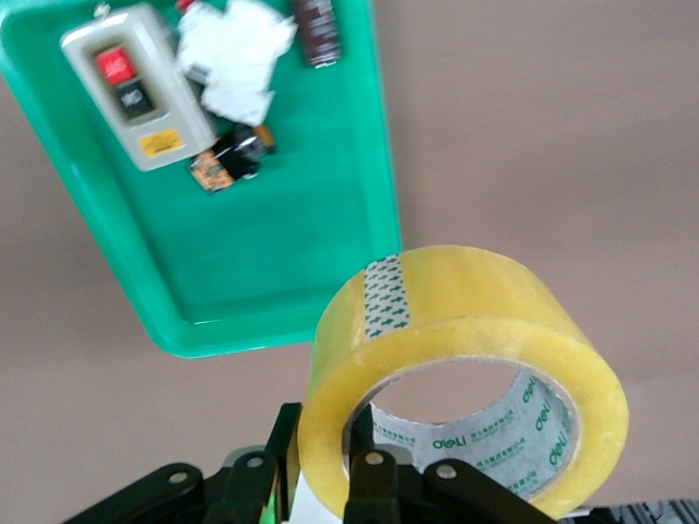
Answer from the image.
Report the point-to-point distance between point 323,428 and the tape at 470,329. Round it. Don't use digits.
Six centimetres.
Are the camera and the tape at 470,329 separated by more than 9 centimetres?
Yes.
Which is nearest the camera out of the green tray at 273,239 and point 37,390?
The green tray at 273,239.
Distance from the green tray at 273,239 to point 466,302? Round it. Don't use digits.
Thirty centimetres.
